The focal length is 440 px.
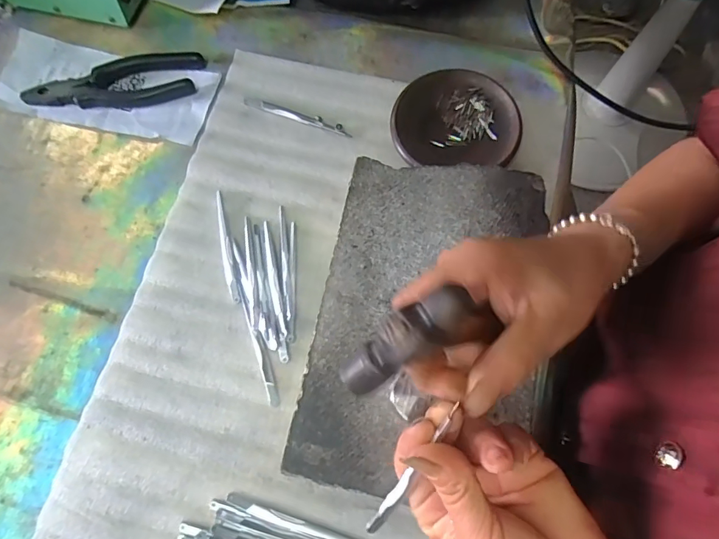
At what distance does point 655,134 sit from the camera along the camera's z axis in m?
0.933

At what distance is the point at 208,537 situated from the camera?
307mm

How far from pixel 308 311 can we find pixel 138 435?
0.154 metres

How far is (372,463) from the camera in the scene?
0.904 ft

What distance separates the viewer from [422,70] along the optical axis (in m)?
0.435

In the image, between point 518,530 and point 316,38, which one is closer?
point 518,530

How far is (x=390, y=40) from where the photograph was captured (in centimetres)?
45.7

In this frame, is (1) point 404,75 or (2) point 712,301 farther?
(1) point 404,75

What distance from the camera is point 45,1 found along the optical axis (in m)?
0.450

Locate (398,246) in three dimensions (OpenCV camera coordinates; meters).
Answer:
(0.028, -0.017, 0.322)

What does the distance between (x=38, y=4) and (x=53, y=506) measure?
0.474 meters

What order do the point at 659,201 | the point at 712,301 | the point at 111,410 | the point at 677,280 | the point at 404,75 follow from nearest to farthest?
the point at 712,301 < the point at 677,280 < the point at 659,201 < the point at 111,410 < the point at 404,75

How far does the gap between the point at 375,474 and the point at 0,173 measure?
42.8 cm

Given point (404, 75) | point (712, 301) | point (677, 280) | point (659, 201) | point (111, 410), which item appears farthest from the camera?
point (404, 75)

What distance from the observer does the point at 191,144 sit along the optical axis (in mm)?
411

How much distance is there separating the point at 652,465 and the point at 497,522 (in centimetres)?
9.5

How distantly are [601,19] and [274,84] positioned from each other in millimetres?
1056

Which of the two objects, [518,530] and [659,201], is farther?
[659,201]

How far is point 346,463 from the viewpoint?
0.905ft

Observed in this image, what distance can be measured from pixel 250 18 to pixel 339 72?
116 mm

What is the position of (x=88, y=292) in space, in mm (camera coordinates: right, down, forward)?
(-227, 19, 372)

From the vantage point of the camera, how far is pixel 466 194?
1.095 ft

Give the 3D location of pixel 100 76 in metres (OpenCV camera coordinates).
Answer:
(-0.248, -0.185, 0.425)
